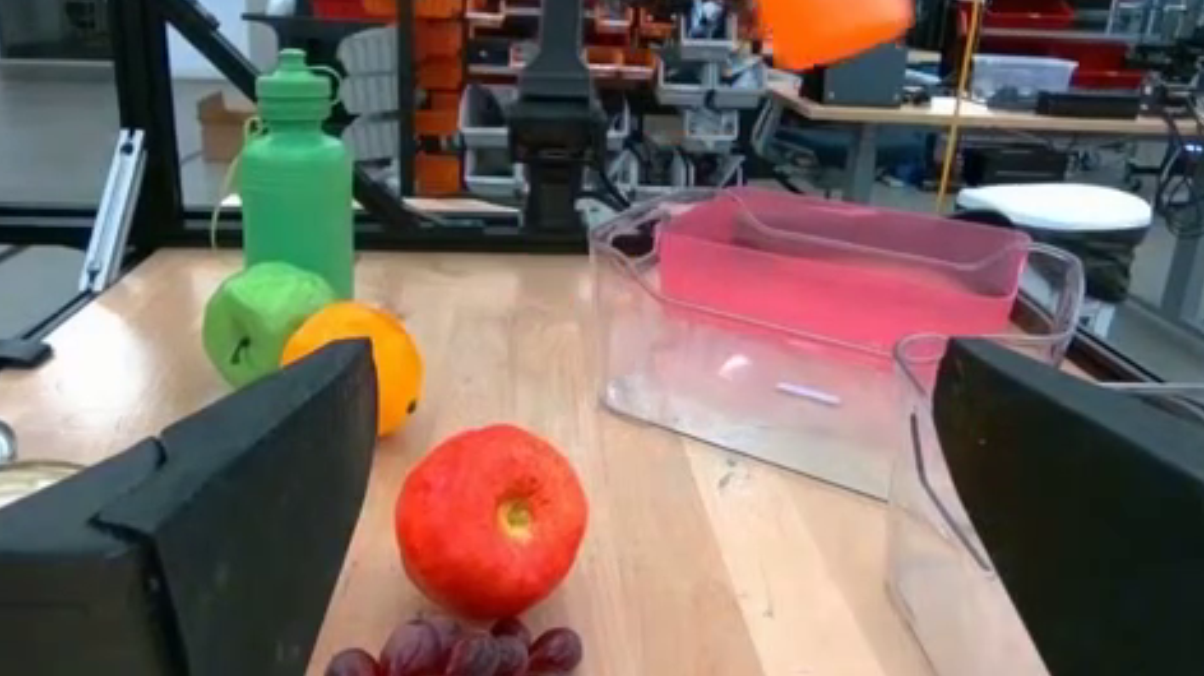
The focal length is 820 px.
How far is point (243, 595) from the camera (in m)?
0.071
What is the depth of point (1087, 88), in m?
2.741
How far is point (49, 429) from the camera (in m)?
0.451
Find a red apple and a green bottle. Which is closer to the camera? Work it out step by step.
Red apple: pixel (493, 498), depth ≈ 30.4 cm
Green bottle: pixel (294, 174), depth ≈ 50.0 cm
Comparison: 30.4 < 50.0
Closer to the camera: red apple
